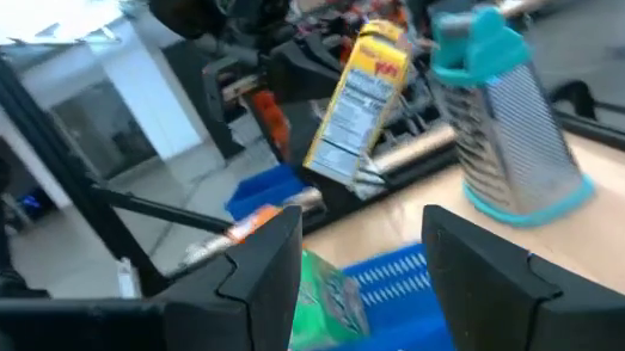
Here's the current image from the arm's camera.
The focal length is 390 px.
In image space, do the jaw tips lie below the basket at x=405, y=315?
no
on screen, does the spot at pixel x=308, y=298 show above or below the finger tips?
below
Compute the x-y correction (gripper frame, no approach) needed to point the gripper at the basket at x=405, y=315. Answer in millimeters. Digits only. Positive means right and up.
+76, -246
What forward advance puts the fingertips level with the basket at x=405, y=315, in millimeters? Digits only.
223
